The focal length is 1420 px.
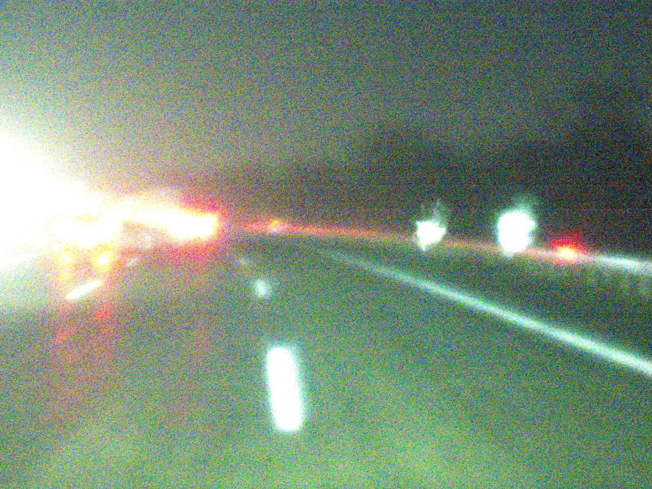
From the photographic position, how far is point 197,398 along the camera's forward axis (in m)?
12.3

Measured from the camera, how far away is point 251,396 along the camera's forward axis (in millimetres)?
12455

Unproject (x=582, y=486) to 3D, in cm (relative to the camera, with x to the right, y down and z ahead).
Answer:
(149, 140, 826)

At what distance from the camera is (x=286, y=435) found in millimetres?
10311

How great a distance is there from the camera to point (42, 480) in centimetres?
837

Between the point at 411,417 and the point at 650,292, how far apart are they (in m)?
17.6

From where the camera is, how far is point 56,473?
28.1ft

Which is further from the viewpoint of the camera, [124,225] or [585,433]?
[124,225]

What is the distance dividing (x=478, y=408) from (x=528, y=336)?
715 cm

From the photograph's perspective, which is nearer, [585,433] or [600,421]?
[585,433]

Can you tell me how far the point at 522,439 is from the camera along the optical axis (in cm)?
973

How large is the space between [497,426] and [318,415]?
1396 mm

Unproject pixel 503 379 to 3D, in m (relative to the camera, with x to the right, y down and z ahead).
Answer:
(1.67, 1.26, 13.33)

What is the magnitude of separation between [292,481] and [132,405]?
363 centimetres

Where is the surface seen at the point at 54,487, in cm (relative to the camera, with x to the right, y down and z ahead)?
(-158, 140, 824)

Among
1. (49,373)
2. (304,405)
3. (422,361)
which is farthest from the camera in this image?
(422,361)

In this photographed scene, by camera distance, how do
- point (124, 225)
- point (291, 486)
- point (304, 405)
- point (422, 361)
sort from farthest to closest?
1. point (124, 225)
2. point (422, 361)
3. point (304, 405)
4. point (291, 486)

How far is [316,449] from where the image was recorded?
9581 mm

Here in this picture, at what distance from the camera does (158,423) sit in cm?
1062

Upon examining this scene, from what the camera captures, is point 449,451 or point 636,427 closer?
point 449,451

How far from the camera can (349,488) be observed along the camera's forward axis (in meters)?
8.22

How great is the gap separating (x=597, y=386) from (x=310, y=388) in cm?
272

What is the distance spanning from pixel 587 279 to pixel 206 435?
23526 mm
